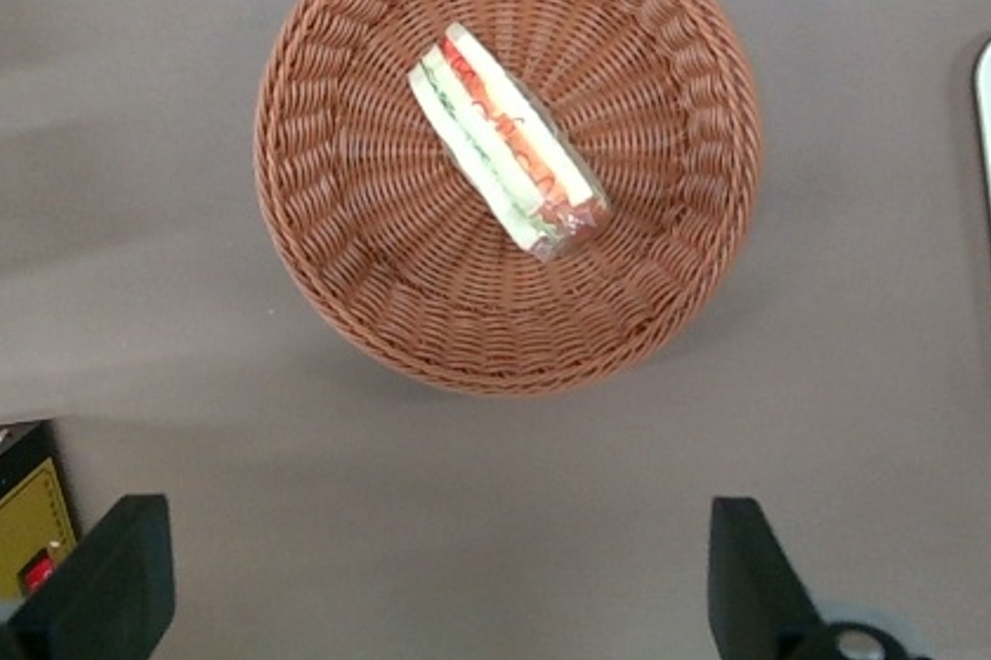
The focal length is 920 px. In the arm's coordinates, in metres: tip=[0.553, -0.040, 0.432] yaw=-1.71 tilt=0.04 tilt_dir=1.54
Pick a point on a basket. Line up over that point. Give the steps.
Basket: at (591, 15)
Where the gripper would land: (512, 216)
Error right in the picture ~ 0.045 m
Error up in the picture ~ 0.105 m
Picture right, in the arm's axes = (cos(yaw), sin(yaw)) = (cos(-1.71), sin(-1.71)) = (-0.139, -0.990)
Picture up, in the arm's axes = (-sin(yaw), cos(yaw)) = (0.990, -0.139)
Move = error right * picture right + error up * picture up = 0.045 * (-0.139, -0.990) + 0.105 * (0.990, -0.139) = (0.098, -0.059) m
New position = tip + move = (0.553, -0.040) + (0.098, -0.059) = (0.651, -0.099) m
Distance to move = sqrt(0.098**2 + (-0.059)**2) = 0.114 m
Lined up already (within 0.02 m)? 0.114 >= 0.02, so no
